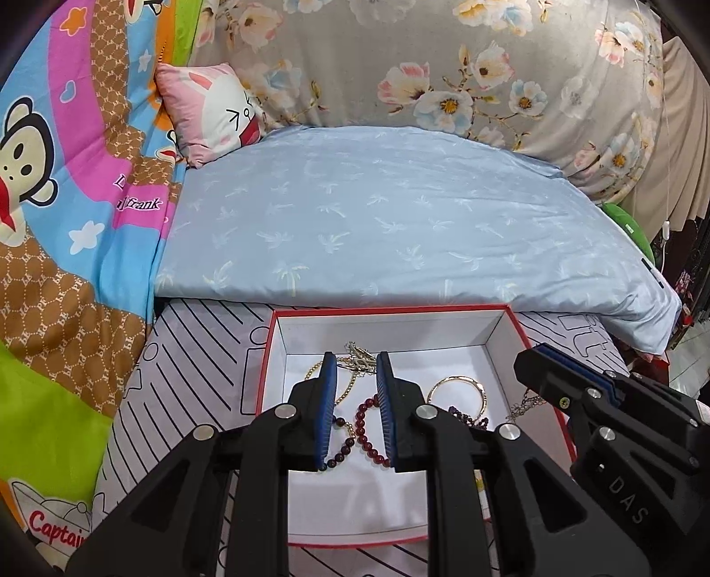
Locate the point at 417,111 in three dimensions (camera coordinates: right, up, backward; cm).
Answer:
(22.4, 63.6, -81.8)

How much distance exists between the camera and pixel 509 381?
0.23 meters

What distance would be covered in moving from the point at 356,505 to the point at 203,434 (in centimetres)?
16.4

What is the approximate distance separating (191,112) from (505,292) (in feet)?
2.67

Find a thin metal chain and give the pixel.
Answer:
[357, 357]

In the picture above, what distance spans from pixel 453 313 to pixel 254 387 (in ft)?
0.66

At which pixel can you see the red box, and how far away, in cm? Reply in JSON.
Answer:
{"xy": [510, 330], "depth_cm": 23.9}

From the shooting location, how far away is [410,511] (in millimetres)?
156

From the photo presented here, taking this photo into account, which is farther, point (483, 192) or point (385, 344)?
point (483, 192)

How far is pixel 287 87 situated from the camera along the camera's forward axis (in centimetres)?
73.9

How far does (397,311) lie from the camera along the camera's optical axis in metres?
0.24

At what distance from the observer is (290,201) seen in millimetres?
436

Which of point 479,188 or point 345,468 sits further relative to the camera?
point 479,188

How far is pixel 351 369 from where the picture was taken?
0.844ft

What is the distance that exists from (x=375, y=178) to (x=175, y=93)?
23.69 inches

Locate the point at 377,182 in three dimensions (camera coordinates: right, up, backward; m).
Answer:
(0.045, 0.213, -0.523)

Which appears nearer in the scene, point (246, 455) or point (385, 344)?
point (246, 455)

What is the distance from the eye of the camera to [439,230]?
0.40m

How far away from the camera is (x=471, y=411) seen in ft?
0.74
